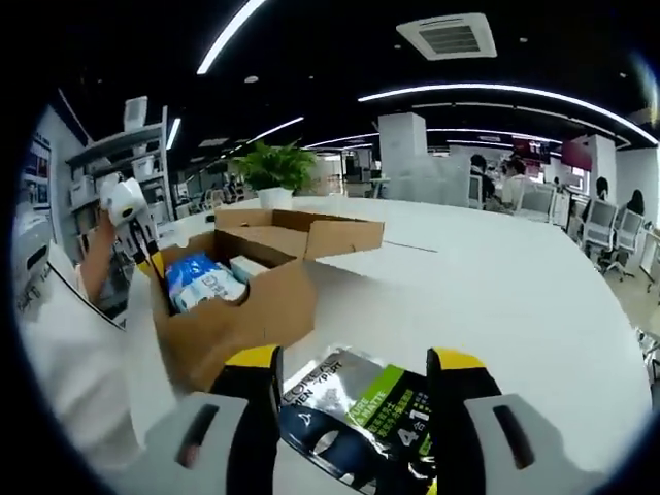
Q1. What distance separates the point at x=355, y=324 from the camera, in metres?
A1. 0.269 m

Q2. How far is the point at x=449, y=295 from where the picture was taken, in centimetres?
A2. 30.3 cm

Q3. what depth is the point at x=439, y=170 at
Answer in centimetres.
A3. 101.6 cm

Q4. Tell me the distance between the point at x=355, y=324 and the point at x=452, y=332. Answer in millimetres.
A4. 124 mm

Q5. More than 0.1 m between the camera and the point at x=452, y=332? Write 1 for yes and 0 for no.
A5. 1

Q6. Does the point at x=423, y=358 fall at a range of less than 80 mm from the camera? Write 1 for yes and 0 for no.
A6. 0

